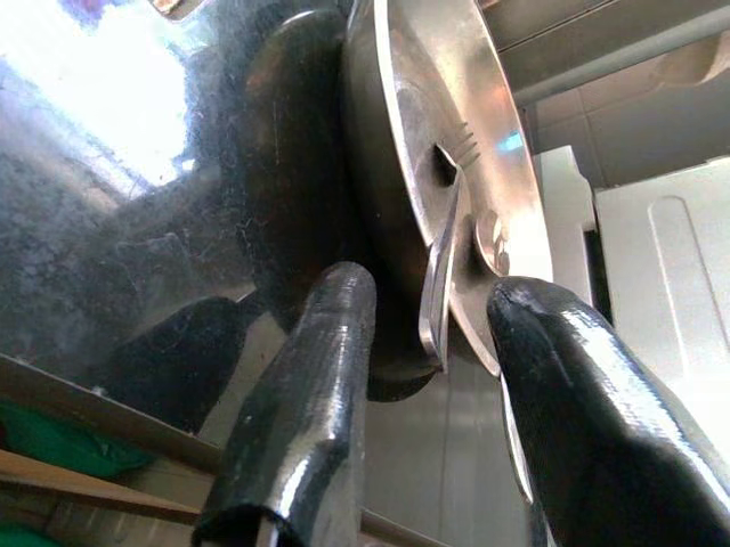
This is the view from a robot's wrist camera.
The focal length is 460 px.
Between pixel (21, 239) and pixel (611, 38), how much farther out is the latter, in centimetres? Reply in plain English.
Relative to the camera, pixel (611, 38) is deeper than pixel (21, 239) by 22.5 cm.
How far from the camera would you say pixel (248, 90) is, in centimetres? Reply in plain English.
The camera is separated from pixel (248, 90) by 12.5 cm.
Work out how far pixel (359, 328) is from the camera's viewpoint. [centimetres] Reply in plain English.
From the viewpoint of this photo, pixel (359, 328) is 7.5 cm away.
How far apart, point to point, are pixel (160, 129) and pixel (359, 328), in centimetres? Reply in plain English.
The estimated distance from pixel (359, 328) to pixel (160, 129) is 6.5 cm.
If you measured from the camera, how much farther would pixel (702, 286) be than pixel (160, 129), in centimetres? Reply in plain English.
Relative to the camera, pixel (702, 286) is deeper than pixel (160, 129) by 29.4 cm.
